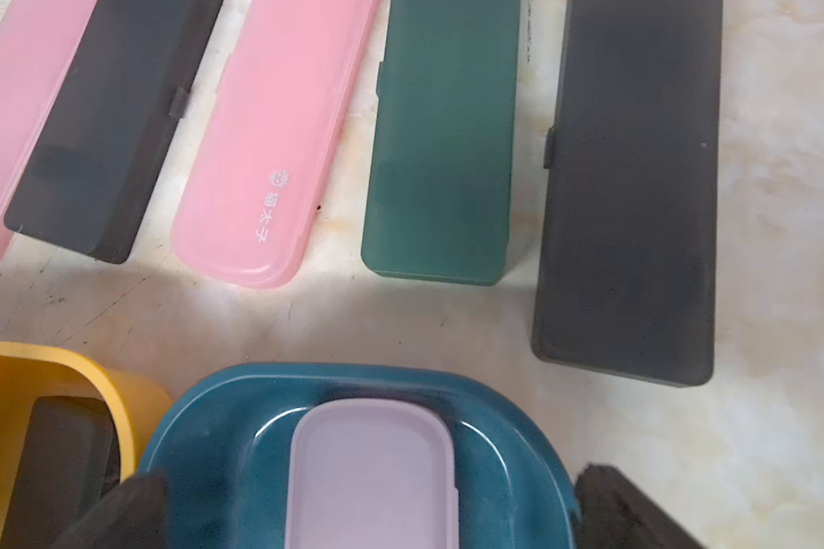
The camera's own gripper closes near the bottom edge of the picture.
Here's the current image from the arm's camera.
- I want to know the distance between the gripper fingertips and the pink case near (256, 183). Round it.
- 21 centimeters
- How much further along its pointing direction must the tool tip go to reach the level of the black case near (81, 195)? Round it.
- 21 centimeters
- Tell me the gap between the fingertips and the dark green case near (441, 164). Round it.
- 18 centimeters
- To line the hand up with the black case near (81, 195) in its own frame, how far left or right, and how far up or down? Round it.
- left 17 centimeters, down 2 centimeters
